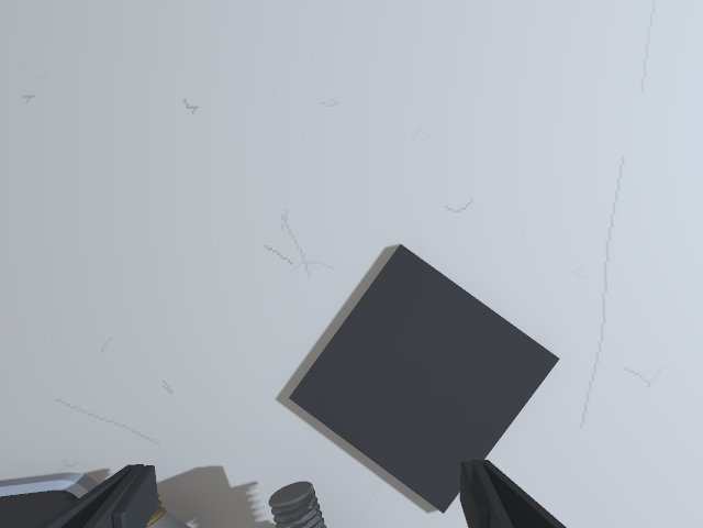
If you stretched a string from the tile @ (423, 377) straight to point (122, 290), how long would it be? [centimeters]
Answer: 8.7cm
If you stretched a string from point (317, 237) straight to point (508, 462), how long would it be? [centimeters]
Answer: 8.0cm
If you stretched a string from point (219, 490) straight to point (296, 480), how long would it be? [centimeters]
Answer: 2.2cm
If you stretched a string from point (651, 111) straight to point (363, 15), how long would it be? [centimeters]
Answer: 8.1cm
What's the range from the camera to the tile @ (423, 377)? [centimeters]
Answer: 13.9cm
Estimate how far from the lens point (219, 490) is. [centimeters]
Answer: 14.5cm
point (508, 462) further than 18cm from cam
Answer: nope
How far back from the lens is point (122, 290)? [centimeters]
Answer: 14.6cm
